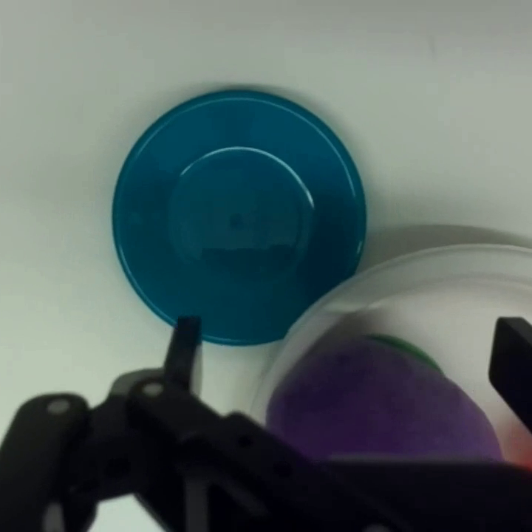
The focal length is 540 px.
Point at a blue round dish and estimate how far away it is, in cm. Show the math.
Pixel: (239, 200)
Edge pixels: (141, 298), (329, 129)
Apparent size = sqrt((329 - 141)^2 + (298 - 129)^2) = 253 px
Actual size ≈ 10.0 cm
Depth = focal length * actual size / apparent size = 540 * 10.0 / 253 = 21.3 cm
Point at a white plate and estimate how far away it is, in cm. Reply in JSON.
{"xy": [432, 298], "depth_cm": 21.6}
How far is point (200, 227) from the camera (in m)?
0.219
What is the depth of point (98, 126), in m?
0.223
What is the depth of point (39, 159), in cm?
22.6
